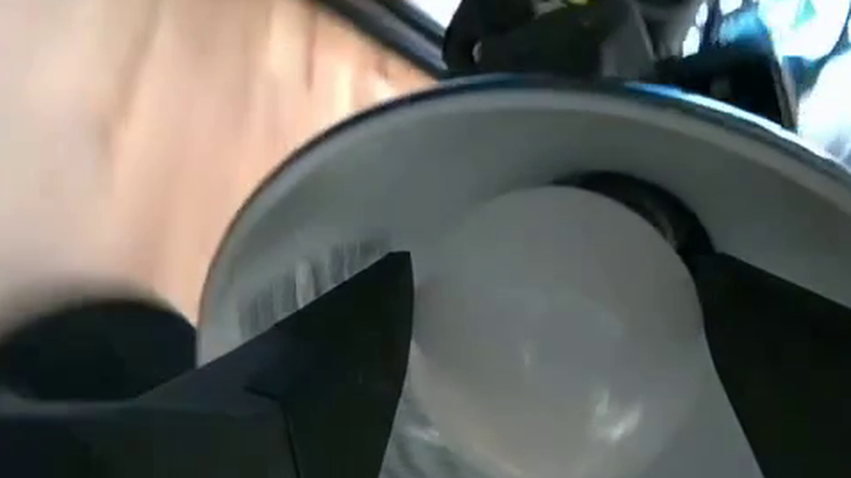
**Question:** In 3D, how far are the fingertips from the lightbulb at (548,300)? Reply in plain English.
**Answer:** The lightbulb at (548,300) sits 5 millimeters from the gripper's fingertips.

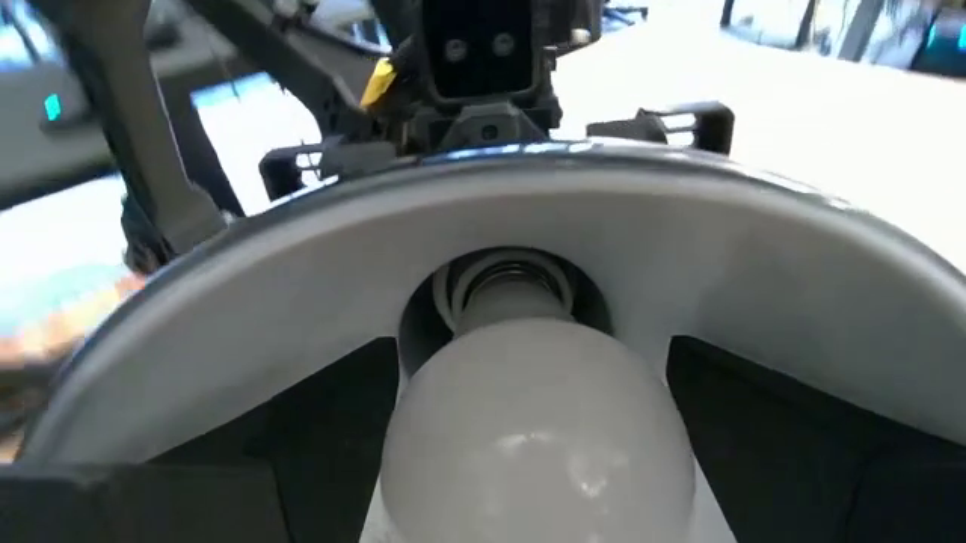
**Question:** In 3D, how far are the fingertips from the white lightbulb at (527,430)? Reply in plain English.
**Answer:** The white lightbulb at (527,430) sits 41 millimeters from the gripper's fingertips.

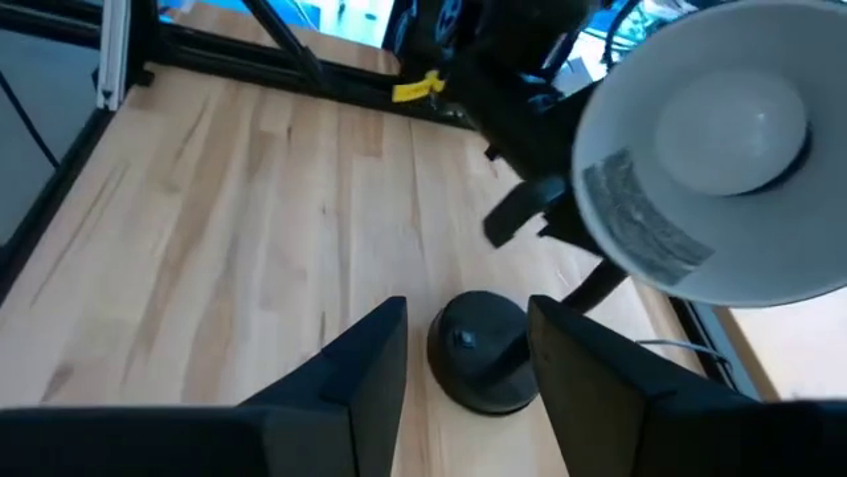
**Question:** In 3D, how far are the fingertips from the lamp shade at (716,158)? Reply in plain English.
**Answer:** The lamp shade at (716,158) sits 183 millimeters from the gripper's fingertips.

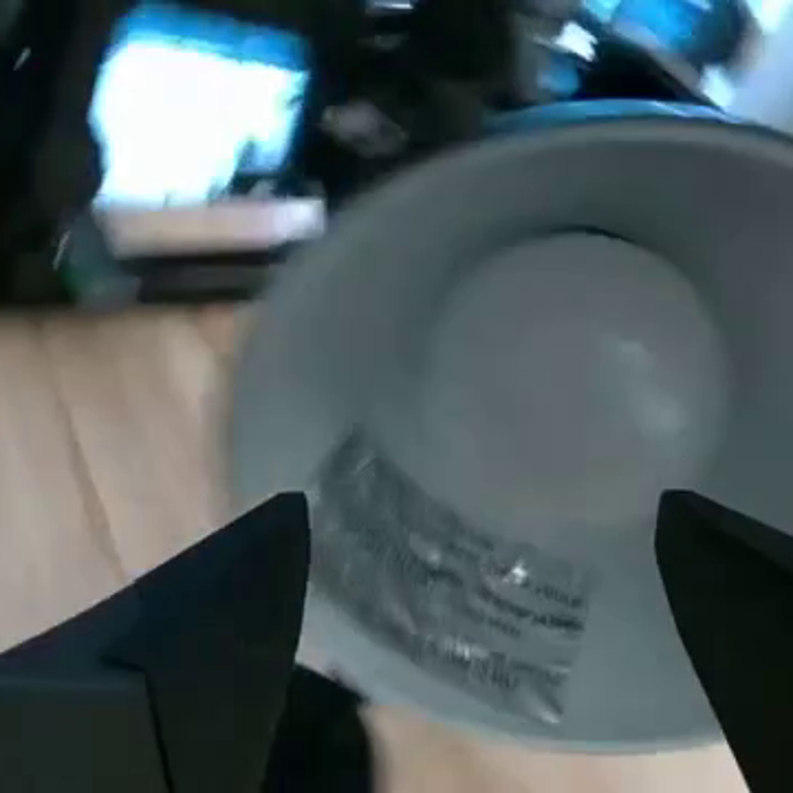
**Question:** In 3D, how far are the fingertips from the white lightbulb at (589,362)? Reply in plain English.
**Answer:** The white lightbulb at (589,362) sits 78 millimeters from the gripper's fingertips.

